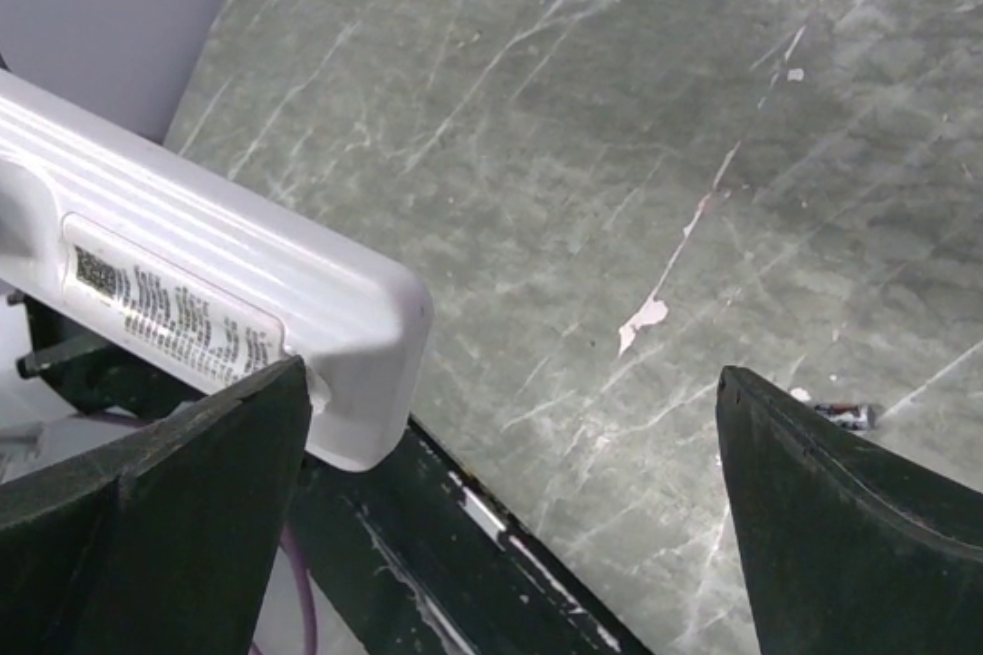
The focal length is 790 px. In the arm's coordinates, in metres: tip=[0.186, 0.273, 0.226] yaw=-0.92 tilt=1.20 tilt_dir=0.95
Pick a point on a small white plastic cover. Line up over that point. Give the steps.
Small white plastic cover: pixel (207, 277)
Going straight down, the gripper lands at: (854, 425)
Gap right in the picture ≈ -0.045 m
Gap up in the picture ≈ 0.020 m
Picture right, in the arm's axes = (cos(yaw), sin(yaw)) = (cos(-0.92), sin(-0.92)) = (0.606, -0.796)
Picture up, in the arm's axes = (-sin(yaw), cos(yaw)) = (0.796, 0.606)
Move = gap right * picture right + gap up * picture up = -0.045 * (0.606, -0.796) + 0.020 * (0.796, 0.606) = (-0.011, 0.048) m
Goal = tip + move = (0.186, 0.273) + (-0.011, 0.048) = (0.175, 0.321) m
Length of the move = sqrt((-0.011)^2 + 0.048^2) = 0.049 m
Lined up already (within 0.02 m)? 0.049 >= 0.02, so no
